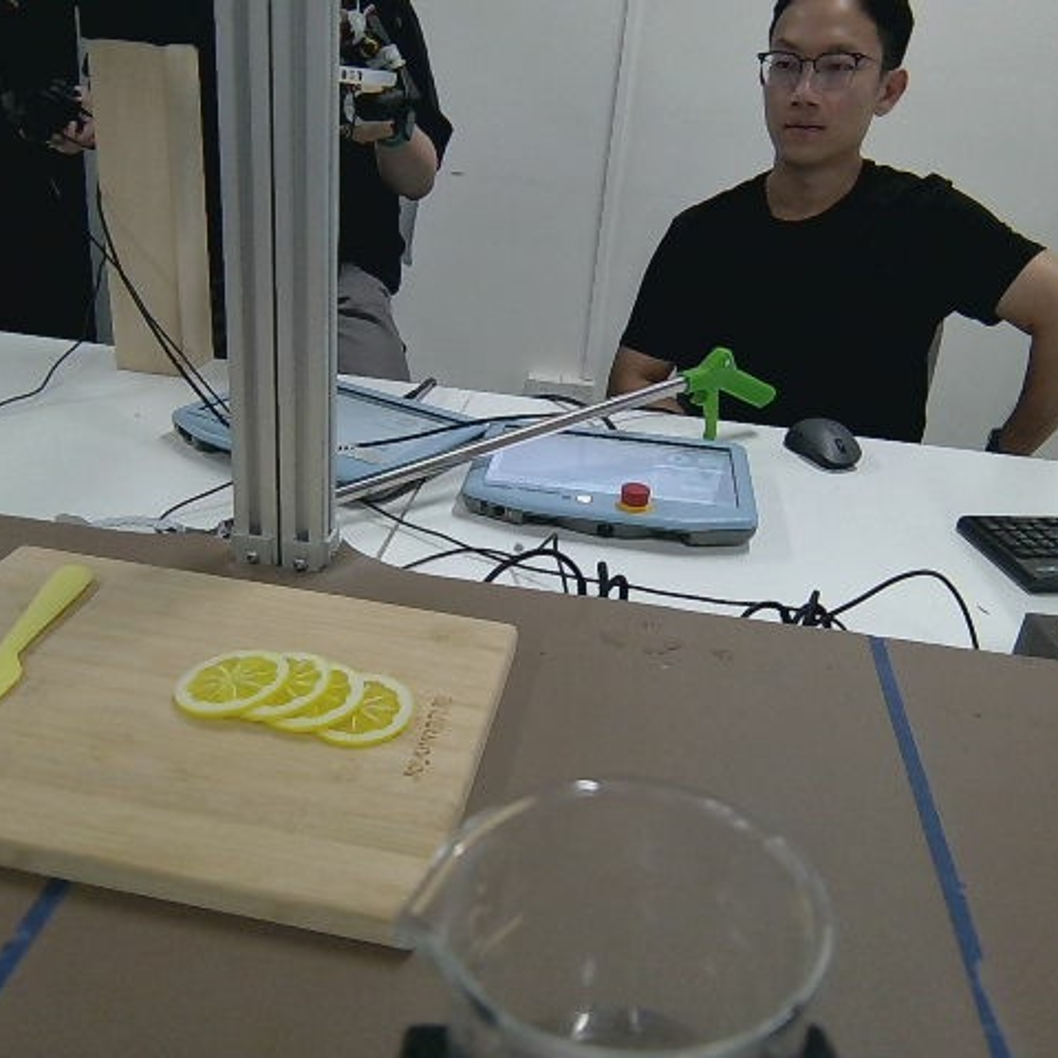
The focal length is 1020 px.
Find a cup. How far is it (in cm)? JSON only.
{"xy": [598, 915], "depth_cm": 18.1}
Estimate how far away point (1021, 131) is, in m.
2.255
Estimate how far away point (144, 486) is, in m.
1.029
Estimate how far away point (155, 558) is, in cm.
67.6
